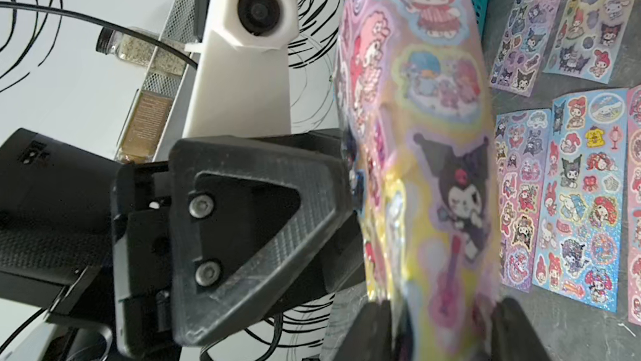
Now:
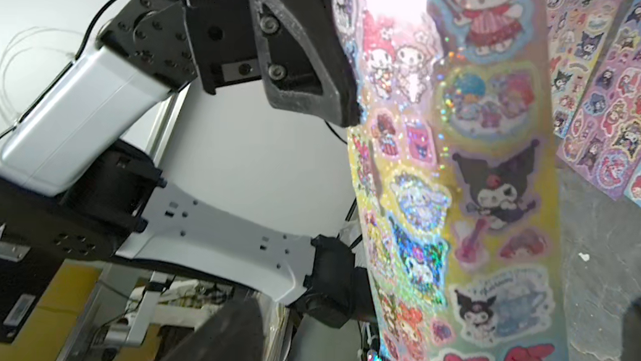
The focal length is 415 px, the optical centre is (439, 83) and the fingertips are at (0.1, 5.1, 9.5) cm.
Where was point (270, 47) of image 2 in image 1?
[201, 236]
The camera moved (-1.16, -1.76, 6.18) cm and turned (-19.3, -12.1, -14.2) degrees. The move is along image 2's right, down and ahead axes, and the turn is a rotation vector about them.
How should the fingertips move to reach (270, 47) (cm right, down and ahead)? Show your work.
In image 1: (201, 236)
Lens distortion: small, but non-square pixels can throw off triangulation
Estimated depth ≈ 17.7 cm
Right of the camera = (x - centre x) * depth / focal length = (270 - 439) * 17.7 / 415 = -7.2 cm
Down from the camera = (y - centre y) * depth / focal length = (47 - 83) * 17.7 / 415 = -1.5 cm
From the fingertips = (right, down, depth) - fingertips = (-7.2, -1.5, 17.7) - (0.1, 5.1, 9.5) = (-7.3, -6.6, 8.2) cm
Would closing now pinch that exact spot? no
